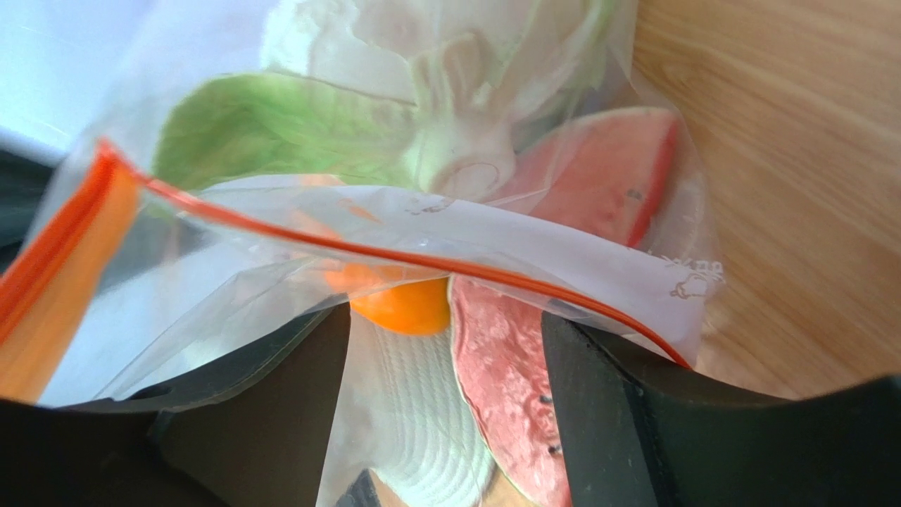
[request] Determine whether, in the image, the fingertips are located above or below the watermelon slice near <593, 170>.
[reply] below
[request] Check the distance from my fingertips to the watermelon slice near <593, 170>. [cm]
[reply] 7 cm
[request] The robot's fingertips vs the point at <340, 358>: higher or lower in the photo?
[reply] higher
